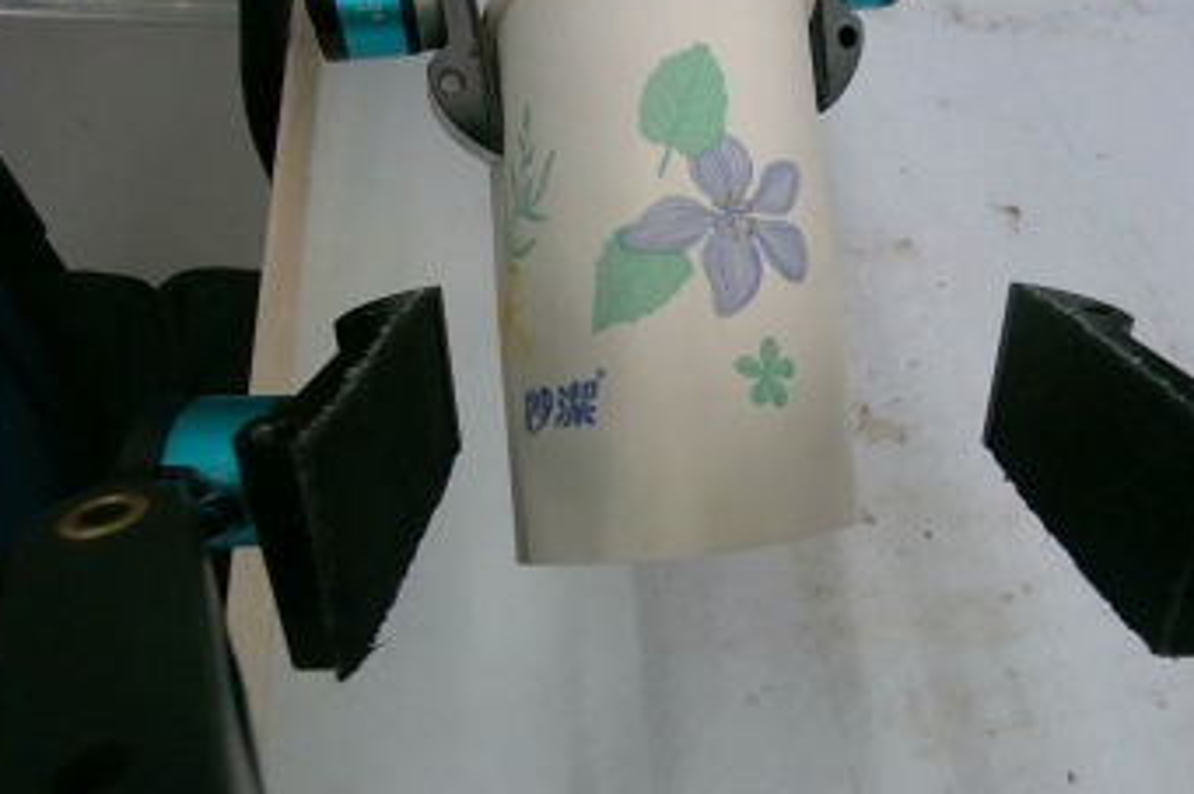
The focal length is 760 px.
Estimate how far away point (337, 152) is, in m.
0.273
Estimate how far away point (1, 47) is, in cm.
118.1
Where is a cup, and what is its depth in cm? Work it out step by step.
Pixel: (674, 288)
Edges: (498, 264), (830, 239)
Span in the image = √((830 - 498)² + (264 - 239)²) = 333 px
Actual span ≈ 4.7 cm
Depth = focal length · actual span / span in the image = 760 · 4.7 / 333 = 10.7 cm
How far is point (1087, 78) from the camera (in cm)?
33.5
